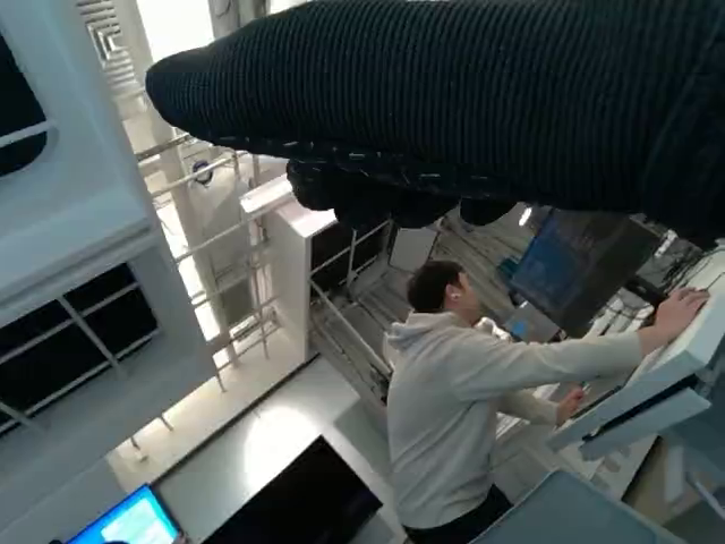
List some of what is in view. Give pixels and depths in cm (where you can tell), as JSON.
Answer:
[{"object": "glove", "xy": [476, 102]}, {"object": "person", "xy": [476, 397], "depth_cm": 102.3}]

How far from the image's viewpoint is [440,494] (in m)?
1.122

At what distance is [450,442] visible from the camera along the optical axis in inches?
43.38

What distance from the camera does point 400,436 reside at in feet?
3.831

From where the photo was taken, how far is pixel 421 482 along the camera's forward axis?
1140 mm
